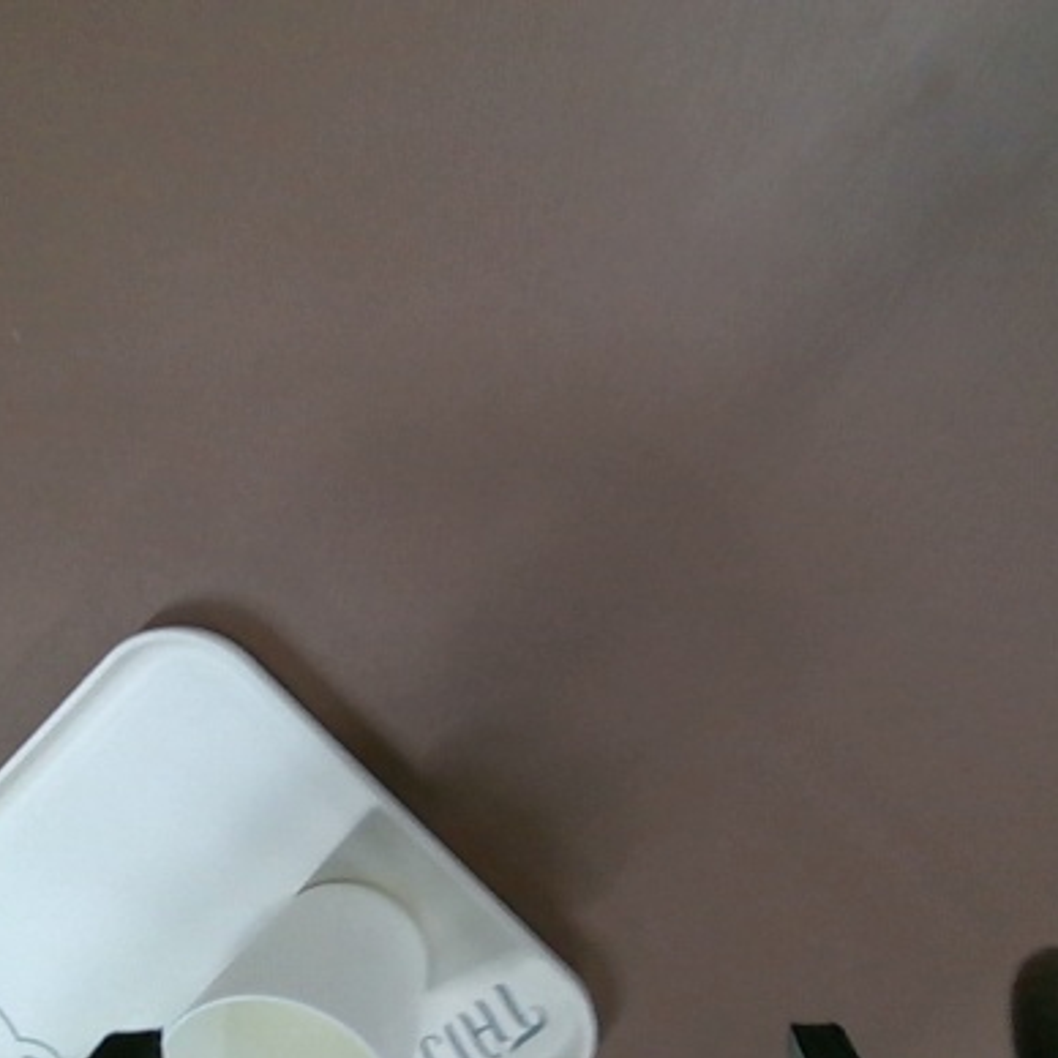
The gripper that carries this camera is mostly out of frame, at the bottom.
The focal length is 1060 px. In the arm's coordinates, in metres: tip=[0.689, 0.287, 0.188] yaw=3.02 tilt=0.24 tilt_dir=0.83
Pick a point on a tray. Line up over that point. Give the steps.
Tray: at (178, 797)
Spot straight below the gripper: (590, 665)
Error right in the picture ~ -0.144 m
Error up in the picture ~ -0.052 m
Picture right, in the arm's axes = (cos(yaw), sin(yaw)) = (cos(3.02), sin(3.02)) = (-0.993, 0.121)
Picture up, in the arm's axes = (-sin(yaw), cos(yaw)) = (-0.121, -0.993)
Move = error right * picture right + error up * picture up = -0.144 * (-0.993, 0.121) + (-0.052) * (-0.121, -0.993) = (0.149, 0.034) m
Target = tip + move = (0.689, 0.287) + (0.149, 0.034) = (0.838, 0.321) m
Length of the move = sqrt(0.149**2 + 0.034**2) = 0.153 m
Already lined up (within 0.02 m)? 0.153 >= 0.02, so no
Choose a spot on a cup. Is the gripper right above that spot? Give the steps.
Cup: at (287, 1056)
Spot straight below the gripper: (590, 665)
Error right in the picture ~ -0.086 m
Error up in the picture ~ -0.107 m
Picture right, in the arm's axes = (cos(yaw), sin(yaw)) = (cos(3.02), sin(3.02)) = (-0.993, 0.121)
Picture up, in the arm's axes = (-sin(yaw), cos(yaw)) = (-0.121, -0.993)
Move = error right * picture right + error up * picture up = -0.086 * (-0.993, 0.121) + (-0.107) * (-0.121, -0.993) = (0.098, 0.096) m
Target = tip + move = (0.689, 0.287) + (0.098, 0.096) = (0.787, 0.383) m
Length of the move = sqrt(0.098**2 + 0.096**2) = 0.137 m
Lined up (within 0.02 m)? 0.137 >= 0.02, so no
